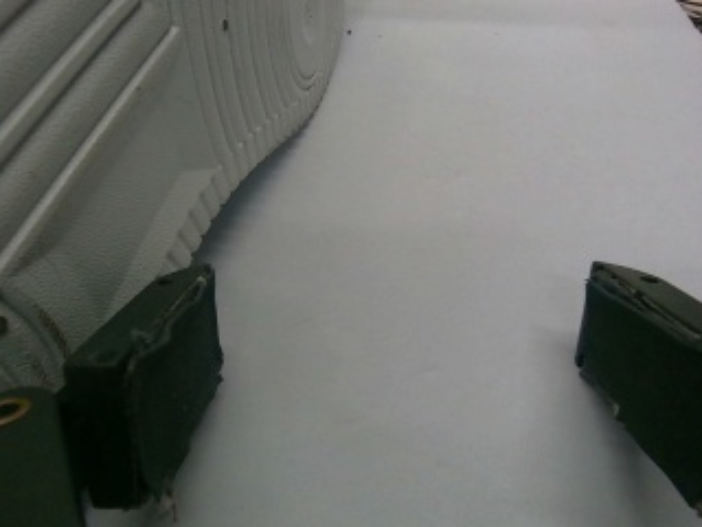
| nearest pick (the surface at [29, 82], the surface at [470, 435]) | The surface at [29, 82]. |
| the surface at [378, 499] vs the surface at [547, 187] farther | The surface at [547, 187]. |
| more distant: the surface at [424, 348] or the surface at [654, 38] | The surface at [654, 38]. |
